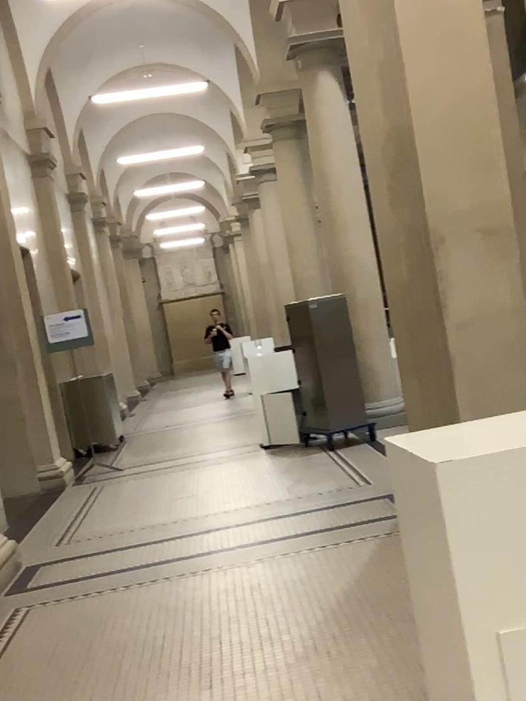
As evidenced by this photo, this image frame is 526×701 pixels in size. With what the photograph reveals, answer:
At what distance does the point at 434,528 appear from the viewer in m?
2.48

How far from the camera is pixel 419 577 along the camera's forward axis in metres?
2.68

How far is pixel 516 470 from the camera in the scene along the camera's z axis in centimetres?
237

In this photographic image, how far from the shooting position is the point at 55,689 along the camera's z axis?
4.30 m

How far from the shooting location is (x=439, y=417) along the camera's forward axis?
3153 mm

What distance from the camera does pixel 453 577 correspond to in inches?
94.3

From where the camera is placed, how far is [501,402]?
313 centimetres
